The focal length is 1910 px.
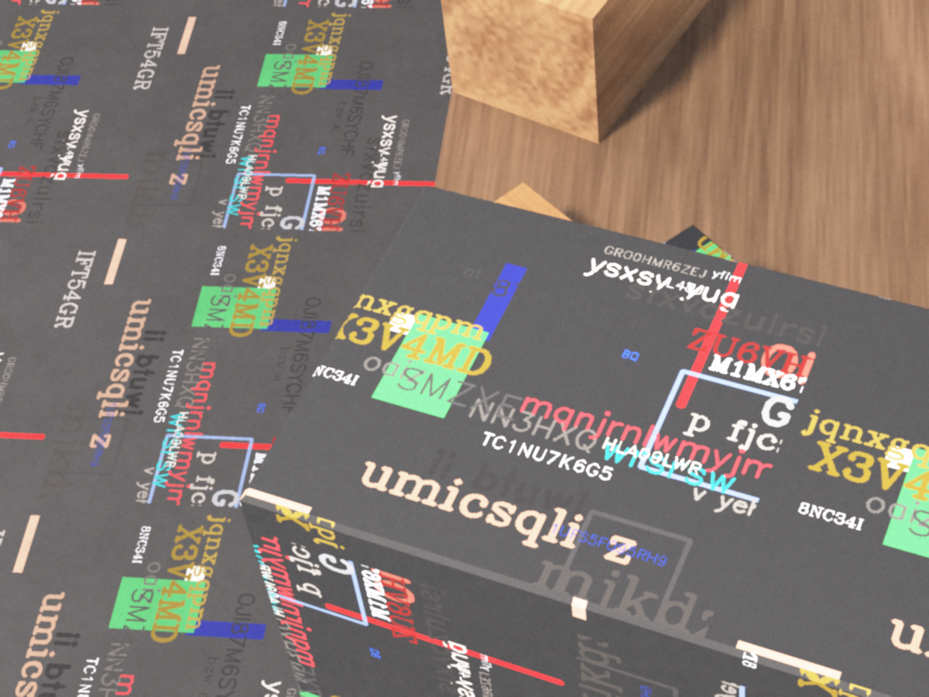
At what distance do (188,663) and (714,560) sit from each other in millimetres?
1257

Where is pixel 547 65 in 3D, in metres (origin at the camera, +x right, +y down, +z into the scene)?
(0.026, -0.089, 0.601)

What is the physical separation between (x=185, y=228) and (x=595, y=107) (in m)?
1.200

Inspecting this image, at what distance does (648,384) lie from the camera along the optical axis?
0.273m

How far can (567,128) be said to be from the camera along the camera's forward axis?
618mm

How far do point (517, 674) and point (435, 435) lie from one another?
3.6 centimetres

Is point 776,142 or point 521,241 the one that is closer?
point 521,241

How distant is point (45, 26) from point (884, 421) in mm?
1804

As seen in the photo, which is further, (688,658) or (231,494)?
(231,494)

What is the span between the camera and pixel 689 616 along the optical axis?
0.814 ft

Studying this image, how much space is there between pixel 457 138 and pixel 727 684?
390 millimetres

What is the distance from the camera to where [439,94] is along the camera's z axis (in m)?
1.848

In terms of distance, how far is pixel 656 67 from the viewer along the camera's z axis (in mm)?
634

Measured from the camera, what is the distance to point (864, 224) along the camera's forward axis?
0.583 m

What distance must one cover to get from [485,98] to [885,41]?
0.440 feet

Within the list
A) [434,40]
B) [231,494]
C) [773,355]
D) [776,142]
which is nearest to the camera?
[773,355]

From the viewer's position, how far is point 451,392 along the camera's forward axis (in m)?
0.275

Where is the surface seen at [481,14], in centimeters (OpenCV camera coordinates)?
(0.5, -10.5, 60.1)

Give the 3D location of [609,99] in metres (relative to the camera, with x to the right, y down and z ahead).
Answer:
(0.046, -0.079, 0.609)

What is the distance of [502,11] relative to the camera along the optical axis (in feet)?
1.950

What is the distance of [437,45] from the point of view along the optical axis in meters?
1.894

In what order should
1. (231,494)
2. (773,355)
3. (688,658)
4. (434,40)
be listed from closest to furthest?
(688,658) < (773,355) < (231,494) < (434,40)
